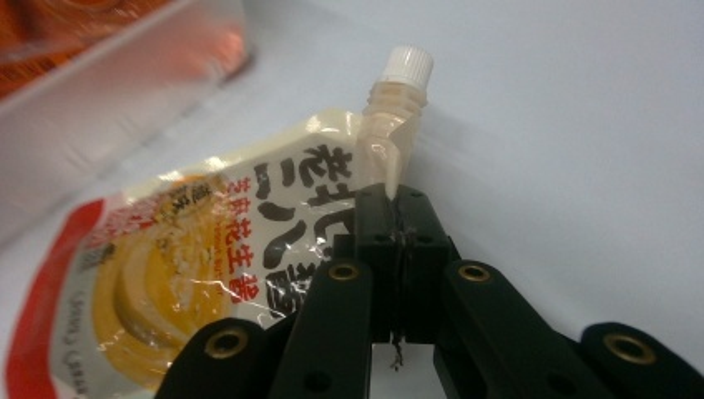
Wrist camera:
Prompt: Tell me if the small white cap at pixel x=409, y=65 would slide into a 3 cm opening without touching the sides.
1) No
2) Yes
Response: 2

